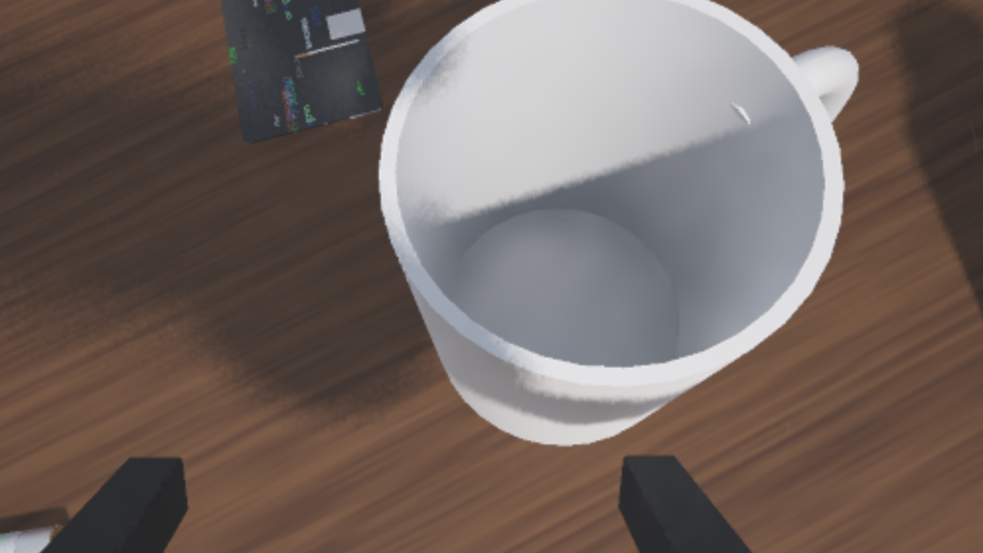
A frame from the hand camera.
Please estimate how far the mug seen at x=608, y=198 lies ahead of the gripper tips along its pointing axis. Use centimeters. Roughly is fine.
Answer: 10 cm
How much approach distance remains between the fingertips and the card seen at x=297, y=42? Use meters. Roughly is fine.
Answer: 0.17 m
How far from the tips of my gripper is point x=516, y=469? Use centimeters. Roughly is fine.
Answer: 9 cm
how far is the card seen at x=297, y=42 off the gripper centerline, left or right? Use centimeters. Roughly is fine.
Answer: 5 cm to the left
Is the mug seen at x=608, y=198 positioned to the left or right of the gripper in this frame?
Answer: right
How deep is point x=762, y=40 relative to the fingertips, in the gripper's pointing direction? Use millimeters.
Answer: 24 mm
